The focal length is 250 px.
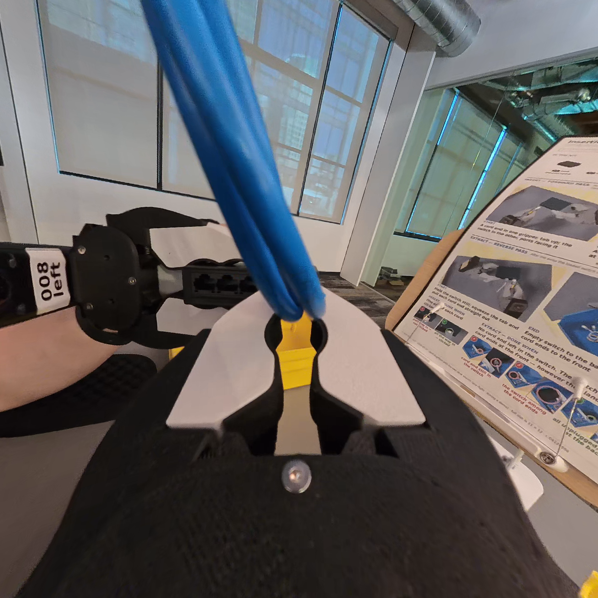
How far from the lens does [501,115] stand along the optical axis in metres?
4.049

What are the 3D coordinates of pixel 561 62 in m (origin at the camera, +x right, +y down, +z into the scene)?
(2.052, -1.851, 1.975)

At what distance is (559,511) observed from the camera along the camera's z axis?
0.366 metres

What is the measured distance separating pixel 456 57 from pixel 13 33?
11.906 feet

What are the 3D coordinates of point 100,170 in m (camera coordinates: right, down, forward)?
(-1.703, -1.099, 2.174)

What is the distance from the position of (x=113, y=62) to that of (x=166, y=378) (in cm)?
295.3

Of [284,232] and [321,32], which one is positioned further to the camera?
[321,32]

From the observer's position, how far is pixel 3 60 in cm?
167.1

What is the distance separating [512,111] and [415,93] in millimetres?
2431

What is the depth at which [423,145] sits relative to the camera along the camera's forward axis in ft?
10.202

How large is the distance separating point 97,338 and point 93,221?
9.014ft

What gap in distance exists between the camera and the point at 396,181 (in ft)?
11.067

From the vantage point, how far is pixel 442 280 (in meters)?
0.417

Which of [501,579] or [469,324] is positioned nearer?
[501,579]

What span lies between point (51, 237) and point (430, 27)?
3.846 meters

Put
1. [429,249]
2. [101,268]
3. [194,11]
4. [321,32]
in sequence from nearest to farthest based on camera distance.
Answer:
1. [194,11]
2. [101,268]
3. [321,32]
4. [429,249]

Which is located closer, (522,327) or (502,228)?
(522,327)

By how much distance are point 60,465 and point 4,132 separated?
106.12 inches

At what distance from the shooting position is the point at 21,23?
1.648 metres

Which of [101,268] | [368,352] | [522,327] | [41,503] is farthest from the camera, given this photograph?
[522,327]

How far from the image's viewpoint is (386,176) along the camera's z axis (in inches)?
124.46

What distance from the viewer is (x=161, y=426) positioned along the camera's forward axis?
0.063m

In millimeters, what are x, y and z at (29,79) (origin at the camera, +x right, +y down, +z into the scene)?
(-1866, -1516, 1760)
